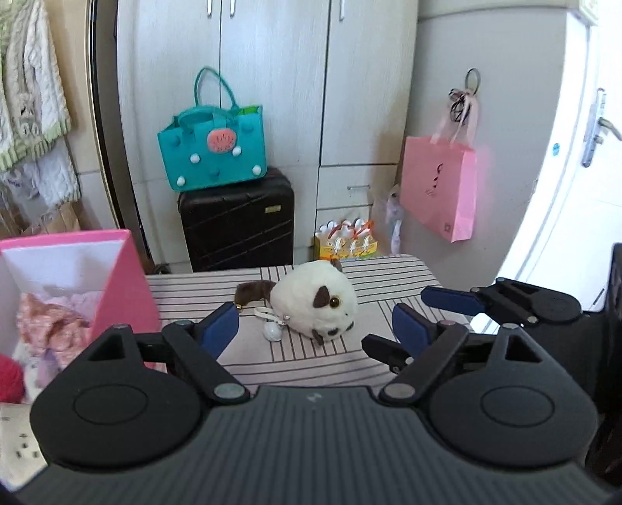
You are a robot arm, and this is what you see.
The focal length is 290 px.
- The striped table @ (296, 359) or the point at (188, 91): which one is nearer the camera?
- the striped table @ (296, 359)
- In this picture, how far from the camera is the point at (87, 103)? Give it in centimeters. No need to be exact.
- 74 cm
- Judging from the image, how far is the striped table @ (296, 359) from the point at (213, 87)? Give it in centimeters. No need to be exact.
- 87 cm
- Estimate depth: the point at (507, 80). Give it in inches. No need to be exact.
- 21 in
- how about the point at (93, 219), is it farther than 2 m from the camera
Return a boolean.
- false
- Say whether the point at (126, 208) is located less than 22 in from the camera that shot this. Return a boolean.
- false
